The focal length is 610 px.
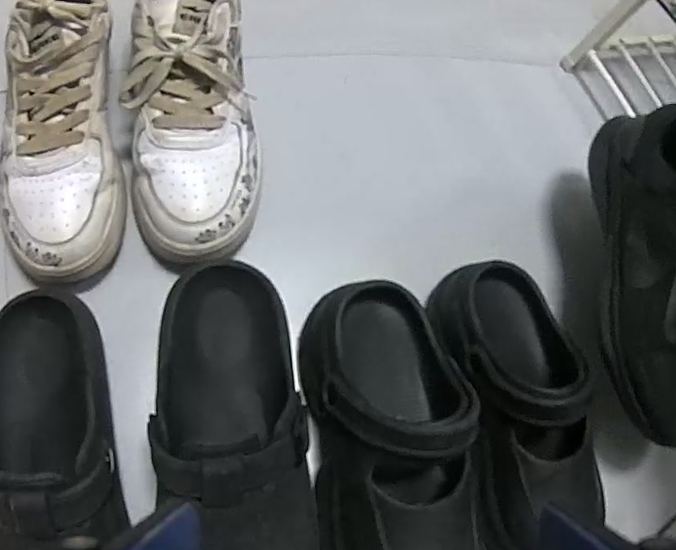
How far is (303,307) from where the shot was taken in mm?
493

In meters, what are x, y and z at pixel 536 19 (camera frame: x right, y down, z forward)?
(0.248, -0.339, 0.699)

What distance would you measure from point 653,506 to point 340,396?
1.175 ft

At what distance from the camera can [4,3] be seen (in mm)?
539

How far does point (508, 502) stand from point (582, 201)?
0.346 m

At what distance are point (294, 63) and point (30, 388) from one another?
38.9cm

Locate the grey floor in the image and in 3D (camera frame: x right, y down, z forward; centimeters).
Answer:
[414,103], at (7.6, -17.7, 59.6)

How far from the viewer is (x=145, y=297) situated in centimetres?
46.6

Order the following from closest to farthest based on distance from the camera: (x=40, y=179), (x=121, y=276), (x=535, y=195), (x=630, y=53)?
1. (x=40, y=179)
2. (x=121, y=276)
3. (x=535, y=195)
4. (x=630, y=53)

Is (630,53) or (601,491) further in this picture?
(630,53)

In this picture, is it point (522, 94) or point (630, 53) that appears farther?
point (630, 53)

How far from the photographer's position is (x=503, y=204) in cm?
57.7

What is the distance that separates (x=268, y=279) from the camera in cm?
45.6

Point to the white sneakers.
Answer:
(130,111)

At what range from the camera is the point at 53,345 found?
405 mm

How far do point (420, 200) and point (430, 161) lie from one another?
0.153ft

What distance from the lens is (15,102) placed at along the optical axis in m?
0.418

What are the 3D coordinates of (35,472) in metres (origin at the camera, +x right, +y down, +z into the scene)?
(-0.211, 0.128, 0.361)

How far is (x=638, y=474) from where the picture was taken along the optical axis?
512mm
